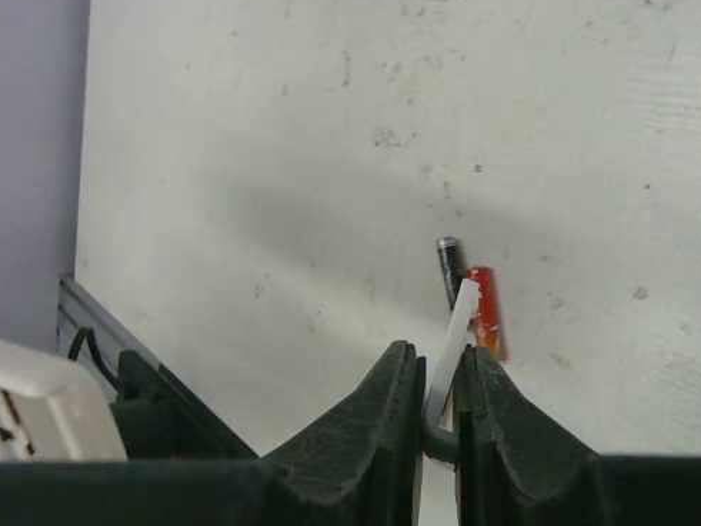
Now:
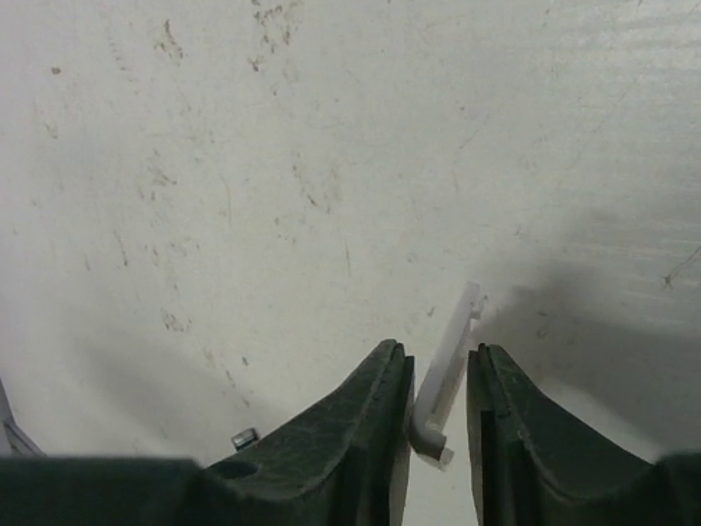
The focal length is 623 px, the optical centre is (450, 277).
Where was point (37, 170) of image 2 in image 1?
[257, 1]
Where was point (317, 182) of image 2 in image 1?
out of view
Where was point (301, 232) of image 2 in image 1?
[619, 31]
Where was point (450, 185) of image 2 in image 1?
out of view
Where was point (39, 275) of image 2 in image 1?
[201, 110]
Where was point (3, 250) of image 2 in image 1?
[157, 90]
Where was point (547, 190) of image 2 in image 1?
out of view
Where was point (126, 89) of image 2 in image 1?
out of view
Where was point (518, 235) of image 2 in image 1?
out of view
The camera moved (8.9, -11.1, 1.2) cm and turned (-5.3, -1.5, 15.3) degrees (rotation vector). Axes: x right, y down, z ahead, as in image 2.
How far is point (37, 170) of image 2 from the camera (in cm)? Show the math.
Match in image 1: (257, 1)
Lens distortion: small
Corrected for the turn = (257, 1) rotated by (5.3, 1.5, -15.3) degrees = (191, -5)
Parallax in y = -5 - 170 = -175 px
Pixels from centre = -5 - 277 = -282 px
Depth = (focal length × move down - pixels from centre × move ahead) / parallax = (623 × (-11.1) - (-282) × 1.2) / (-175) = (-6915.3 - (-338.4)) / (-175) = -6576.9 / (-175) = 37.6 cm
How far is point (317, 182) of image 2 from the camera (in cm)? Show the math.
Match in image 1: out of view, so can't triangulate
Depth ≈ 19.3 cm
